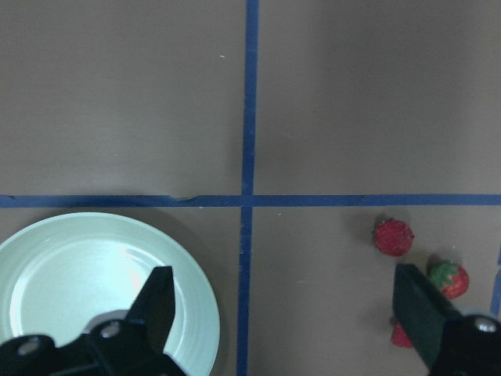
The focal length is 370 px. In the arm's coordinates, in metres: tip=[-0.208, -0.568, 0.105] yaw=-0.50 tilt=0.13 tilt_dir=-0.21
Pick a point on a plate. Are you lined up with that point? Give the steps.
Plate: pixel (72, 268)
Spot straight below the gripper: (255, 209)
Offset right in the image ≈ -0.140 m
Offset up in the image ≈ -0.040 m
Image right, in the arm's axes = (cos(yaw), sin(yaw)) = (cos(-0.50), sin(-0.50)) = (0.878, -0.479)
Image up, in the arm's axes = (-sin(yaw), cos(yaw)) = (0.479, 0.878)
Move = offset right · image right + offset up · image up = -0.140 · (0.878, -0.479) + (-0.040) · (0.479, 0.878) = (-0.142, 0.032) m
Target = tip + move = (-0.208, -0.568) + (-0.142, 0.032) = (-0.350, -0.536) m
Length of the move = √((-0.142)² + 0.032²) = 0.146 m
Lined up (within 0.02 m)? 0.146 ≥ 0.02, so no
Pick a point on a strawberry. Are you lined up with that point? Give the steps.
Strawberry: pixel (448, 276)
Spot straight below the gripper: (255, 209)
Offset right in the image ≈ 0.159 m
Offset up in the image ≈ -0.061 m
Image right, in the arm's axes = (cos(yaw), sin(yaw)) = (cos(-0.50), sin(-0.50)) = (0.878, -0.479)
Image up, in the arm's axes = (-sin(yaw), cos(yaw)) = (0.479, 0.878)
Move = offset right · image right + offset up · image up = 0.159 · (0.878, -0.479) + (-0.061) · (0.479, 0.878) = (0.110, -0.130) m
Target = tip + move = (-0.208, -0.568) + (0.110, -0.130) = (-0.098, -0.698) m
Length of the move = √(0.110² + (-0.130)²) = 0.170 m
Lined up (within 0.02 m)? 0.170 ≥ 0.02, so no
